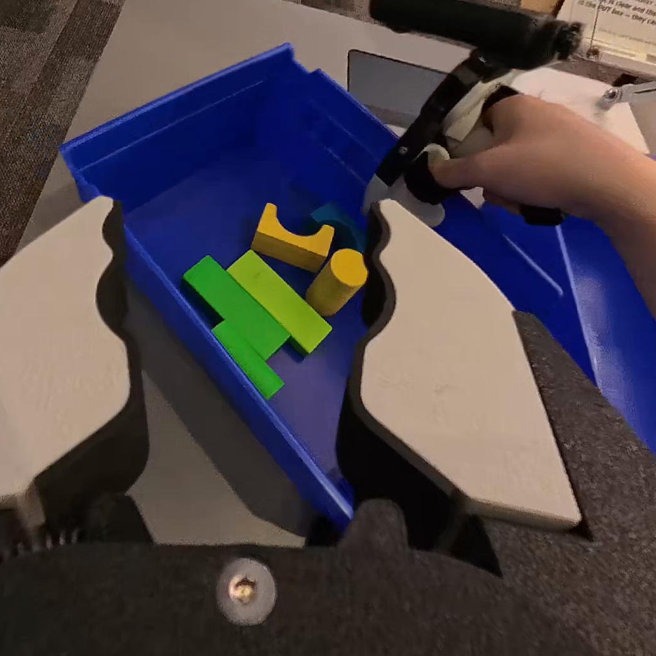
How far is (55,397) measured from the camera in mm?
71

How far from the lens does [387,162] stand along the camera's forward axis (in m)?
0.35

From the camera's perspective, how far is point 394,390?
3.17 inches

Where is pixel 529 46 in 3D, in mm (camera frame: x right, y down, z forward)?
(117, -168, 294)

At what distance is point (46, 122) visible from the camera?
3.946ft

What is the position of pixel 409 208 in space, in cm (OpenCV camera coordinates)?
(5.7, -9.2, 37.8)

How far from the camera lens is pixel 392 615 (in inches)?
2.19

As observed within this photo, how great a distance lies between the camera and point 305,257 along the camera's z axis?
16.70 inches

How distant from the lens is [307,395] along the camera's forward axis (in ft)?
1.33

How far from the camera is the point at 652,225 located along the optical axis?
0.29 metres

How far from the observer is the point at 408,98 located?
0.58 metres

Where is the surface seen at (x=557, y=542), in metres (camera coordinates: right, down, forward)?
(0.025, 0.023, 0.068)
